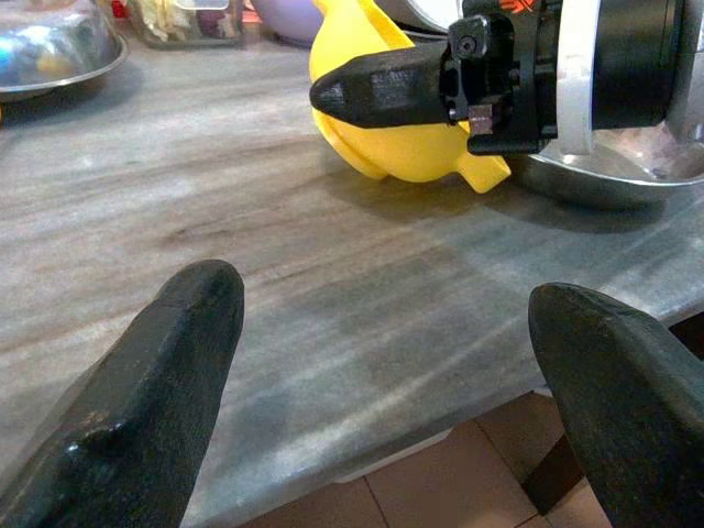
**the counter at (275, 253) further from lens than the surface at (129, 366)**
yes

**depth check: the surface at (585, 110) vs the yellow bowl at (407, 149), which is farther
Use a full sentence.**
In this photo, of the surface at (585, 110) and the yellow bowl at (407, 149), the more distant one is the yellow bowl at (407, 149).

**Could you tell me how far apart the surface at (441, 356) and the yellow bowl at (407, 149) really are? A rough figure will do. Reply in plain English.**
Straight-line distance, the surface at (441, 356) to the yellow bowl at (407, 149): 4 inches.

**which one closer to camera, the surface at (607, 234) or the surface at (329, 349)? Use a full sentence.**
Between the surface at (607, 234) and the surface at (329, 349), the one more in the foreground is the surface at (329, 349).

